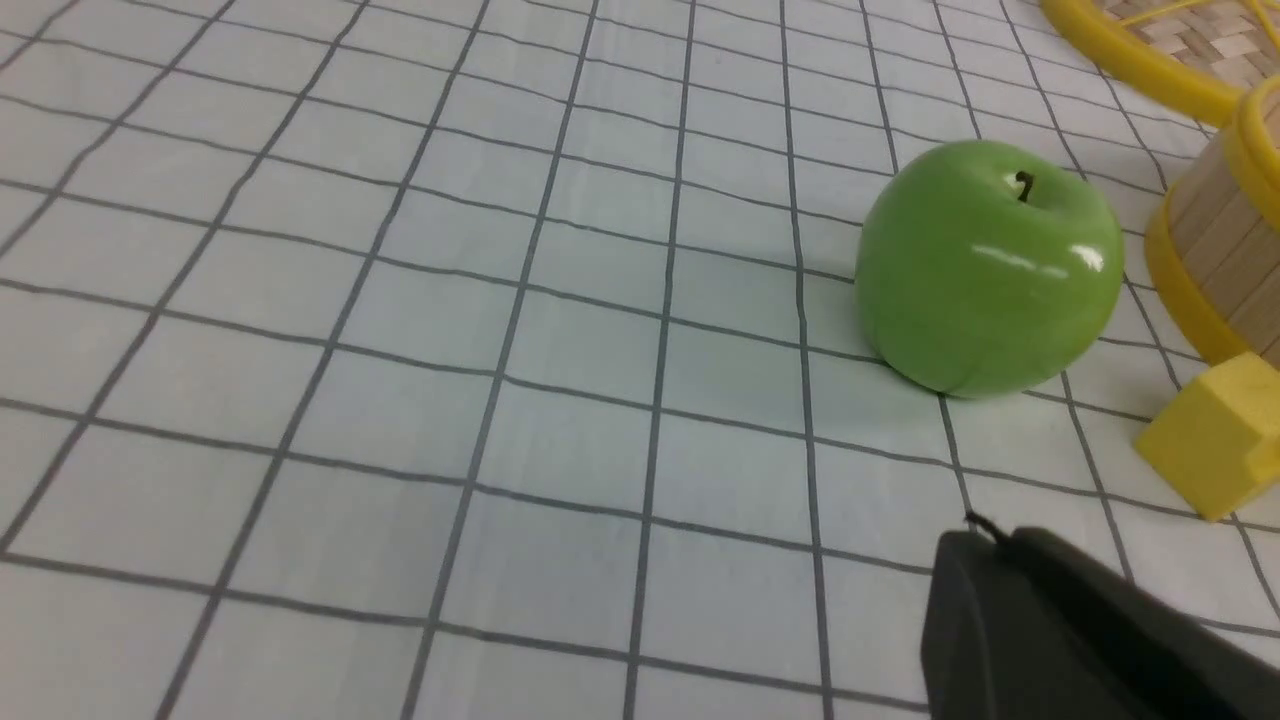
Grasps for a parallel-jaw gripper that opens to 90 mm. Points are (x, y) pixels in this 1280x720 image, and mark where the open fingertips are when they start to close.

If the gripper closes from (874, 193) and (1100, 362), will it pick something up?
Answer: Yes

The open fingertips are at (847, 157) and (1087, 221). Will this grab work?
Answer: No

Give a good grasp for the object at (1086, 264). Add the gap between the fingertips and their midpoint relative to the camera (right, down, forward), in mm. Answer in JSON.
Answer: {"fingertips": [[855, 206], [1115, 346]], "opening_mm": 90, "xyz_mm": [106, -31, 286]}

